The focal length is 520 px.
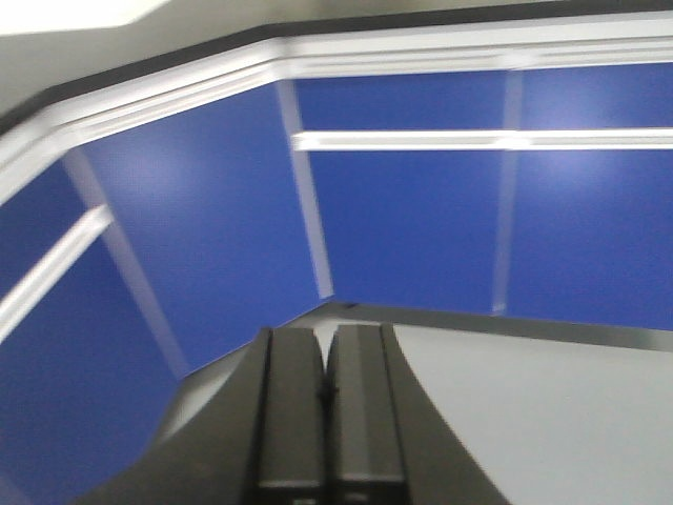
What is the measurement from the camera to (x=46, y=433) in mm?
778

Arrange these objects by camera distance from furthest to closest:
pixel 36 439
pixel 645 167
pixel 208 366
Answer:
pixel 208 366 > pixel 645 167 > pixel 36 439

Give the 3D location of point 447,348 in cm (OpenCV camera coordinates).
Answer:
(30.4, 29.5, 128.6)

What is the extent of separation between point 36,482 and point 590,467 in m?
0.965

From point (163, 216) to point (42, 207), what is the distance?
210 mm

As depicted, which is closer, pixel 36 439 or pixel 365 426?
pixel 365 426

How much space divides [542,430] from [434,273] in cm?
38.5

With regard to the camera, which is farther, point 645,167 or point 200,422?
point 645,167

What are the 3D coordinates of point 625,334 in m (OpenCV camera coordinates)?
(0.684, 0.238, 1.189)

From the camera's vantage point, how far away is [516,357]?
1.228 metres

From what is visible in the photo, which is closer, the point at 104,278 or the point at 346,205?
the point at 104,278

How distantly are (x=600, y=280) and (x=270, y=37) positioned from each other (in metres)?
0.767

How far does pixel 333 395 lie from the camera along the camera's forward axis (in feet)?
0.305

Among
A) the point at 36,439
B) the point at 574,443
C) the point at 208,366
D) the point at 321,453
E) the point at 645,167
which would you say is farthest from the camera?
the point at 208,366

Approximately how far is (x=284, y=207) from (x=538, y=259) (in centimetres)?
51.5

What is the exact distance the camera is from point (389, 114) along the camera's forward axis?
2.977 feet

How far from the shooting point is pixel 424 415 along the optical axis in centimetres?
8.4

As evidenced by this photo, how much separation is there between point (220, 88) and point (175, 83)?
75mm

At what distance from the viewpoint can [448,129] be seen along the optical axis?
35.35 inches

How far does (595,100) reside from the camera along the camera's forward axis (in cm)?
81.2

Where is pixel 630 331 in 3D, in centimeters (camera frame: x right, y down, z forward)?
(69.5, 23.3, 118.8)

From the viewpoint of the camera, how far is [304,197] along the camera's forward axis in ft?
3.466

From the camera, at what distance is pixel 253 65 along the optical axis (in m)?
0.879
